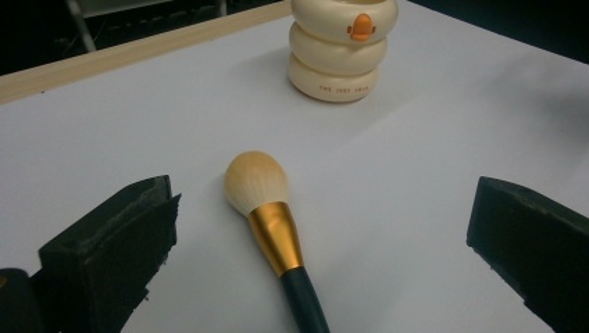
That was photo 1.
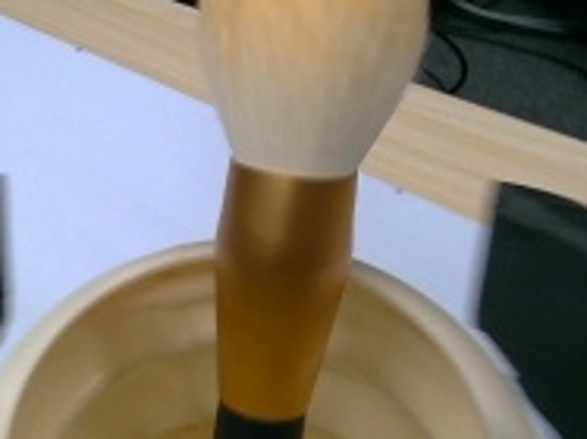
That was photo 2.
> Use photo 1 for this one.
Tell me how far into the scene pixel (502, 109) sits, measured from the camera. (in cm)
34.9 centimeters
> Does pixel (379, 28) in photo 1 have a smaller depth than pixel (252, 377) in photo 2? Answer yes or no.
no
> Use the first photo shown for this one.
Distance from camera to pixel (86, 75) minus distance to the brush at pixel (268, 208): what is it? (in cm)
15.6 centimeters
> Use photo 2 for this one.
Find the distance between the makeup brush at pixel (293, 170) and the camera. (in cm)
8.9 centimeters
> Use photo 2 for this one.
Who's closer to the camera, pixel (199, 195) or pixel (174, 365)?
pixel (174, 365)
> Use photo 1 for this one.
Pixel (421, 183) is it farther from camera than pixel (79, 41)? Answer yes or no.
no
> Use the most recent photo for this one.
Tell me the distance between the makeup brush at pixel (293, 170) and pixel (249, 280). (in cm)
1.6 centimeters
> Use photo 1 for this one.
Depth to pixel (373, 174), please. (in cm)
26.5 centimeters
